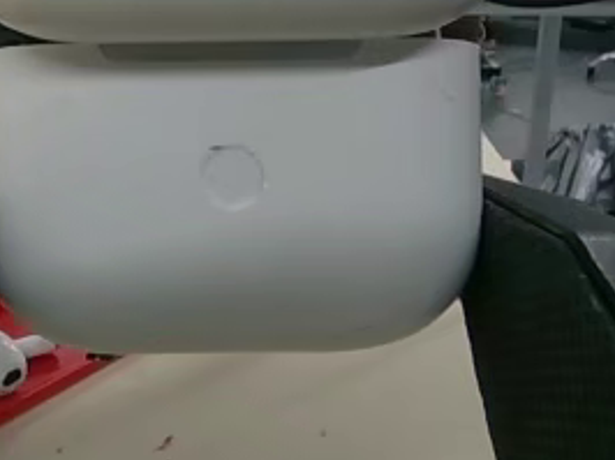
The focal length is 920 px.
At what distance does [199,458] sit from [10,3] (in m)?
0.166

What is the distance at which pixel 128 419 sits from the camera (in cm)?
23.8

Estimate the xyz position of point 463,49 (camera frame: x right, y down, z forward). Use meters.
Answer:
(0.015, -0.018, 0.089)

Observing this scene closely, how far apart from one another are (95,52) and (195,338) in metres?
0.029

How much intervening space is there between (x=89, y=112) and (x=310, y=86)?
21 mm

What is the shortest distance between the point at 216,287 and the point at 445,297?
2.2cm

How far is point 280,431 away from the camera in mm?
239

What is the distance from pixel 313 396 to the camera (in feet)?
0.839

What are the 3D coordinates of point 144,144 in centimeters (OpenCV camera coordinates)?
(-1.5, -0.8, 8.2)

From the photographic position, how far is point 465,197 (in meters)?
0.089

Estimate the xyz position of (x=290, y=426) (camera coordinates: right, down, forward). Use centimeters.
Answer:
(-0.5, 5.1, 24.1)

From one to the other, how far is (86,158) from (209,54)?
15 mm

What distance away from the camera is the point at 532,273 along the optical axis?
0.085 meters

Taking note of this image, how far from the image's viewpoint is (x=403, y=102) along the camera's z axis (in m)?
0.084

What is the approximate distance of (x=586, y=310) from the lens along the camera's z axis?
7.4 centimetres

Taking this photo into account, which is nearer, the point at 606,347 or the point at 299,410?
the point at 606,347

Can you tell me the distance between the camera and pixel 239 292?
0.085 meters

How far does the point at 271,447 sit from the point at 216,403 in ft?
0.081

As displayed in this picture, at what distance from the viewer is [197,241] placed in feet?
0.273

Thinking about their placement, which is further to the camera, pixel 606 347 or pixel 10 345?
pixel 10 345

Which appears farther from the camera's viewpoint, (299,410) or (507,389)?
(299,410)
